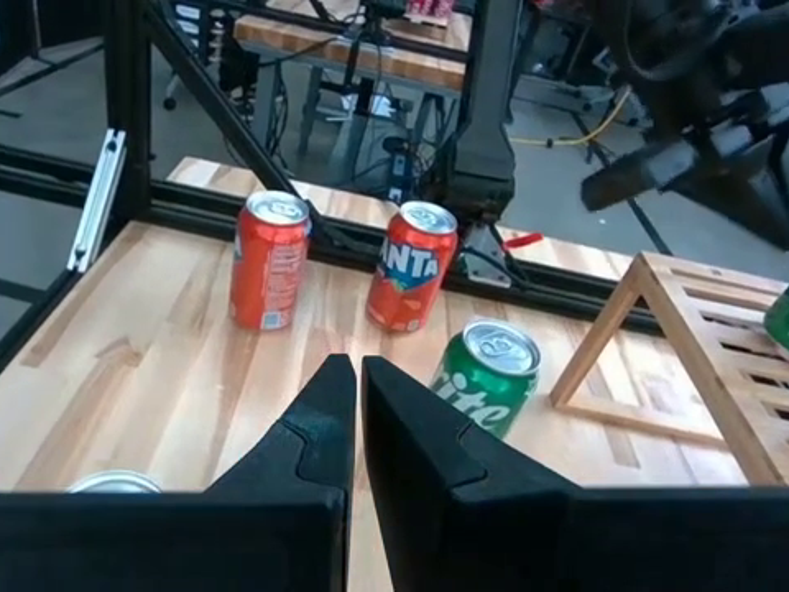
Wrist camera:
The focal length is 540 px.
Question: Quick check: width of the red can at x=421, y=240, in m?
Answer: 0.061

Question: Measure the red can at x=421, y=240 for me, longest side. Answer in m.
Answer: 0.127

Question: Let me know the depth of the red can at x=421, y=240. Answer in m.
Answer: 0.476

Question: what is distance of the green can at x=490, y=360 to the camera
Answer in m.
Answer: 0.350

